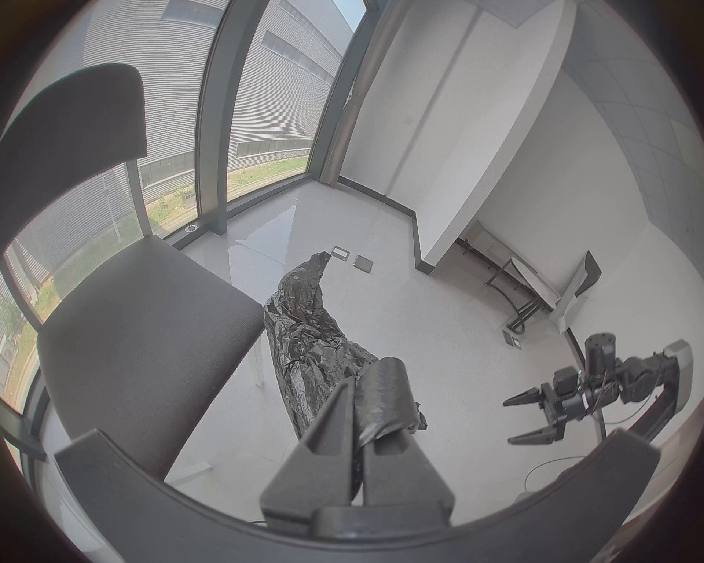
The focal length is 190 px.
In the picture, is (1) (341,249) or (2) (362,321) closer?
(2) (362,321)

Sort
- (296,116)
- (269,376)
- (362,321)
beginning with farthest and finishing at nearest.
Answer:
(296,116)
(362,321)
(269,376)

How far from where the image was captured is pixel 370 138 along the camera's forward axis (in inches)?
74.75

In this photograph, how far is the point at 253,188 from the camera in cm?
129.0

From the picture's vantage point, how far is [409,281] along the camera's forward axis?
1.330 meters

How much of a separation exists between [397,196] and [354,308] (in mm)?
1926

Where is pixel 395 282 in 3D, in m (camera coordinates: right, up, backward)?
(0.294, 0.006, -1.260)

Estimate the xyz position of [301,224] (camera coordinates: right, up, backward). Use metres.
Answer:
(-0.362, 0.425, -1.318)

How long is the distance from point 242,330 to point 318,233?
3.741 ft

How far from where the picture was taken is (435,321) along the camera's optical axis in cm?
113.3

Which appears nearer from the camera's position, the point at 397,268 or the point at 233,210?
the point at 233,210

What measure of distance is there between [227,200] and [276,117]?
27.59 inches

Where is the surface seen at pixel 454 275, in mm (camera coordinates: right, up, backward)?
(991, 76, -1702)

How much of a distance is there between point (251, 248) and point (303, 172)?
1452 millimetres

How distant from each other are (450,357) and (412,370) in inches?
11.81

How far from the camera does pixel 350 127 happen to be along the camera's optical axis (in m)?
1.652

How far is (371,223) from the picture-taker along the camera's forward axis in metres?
1.769

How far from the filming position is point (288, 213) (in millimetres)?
1362

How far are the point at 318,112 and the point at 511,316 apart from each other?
9.539 ft

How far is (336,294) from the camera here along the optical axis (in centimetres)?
98.7

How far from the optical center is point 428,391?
2.556 ft

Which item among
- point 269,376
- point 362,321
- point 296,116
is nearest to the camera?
point 269,376

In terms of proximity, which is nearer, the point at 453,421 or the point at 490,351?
the point at 453,421
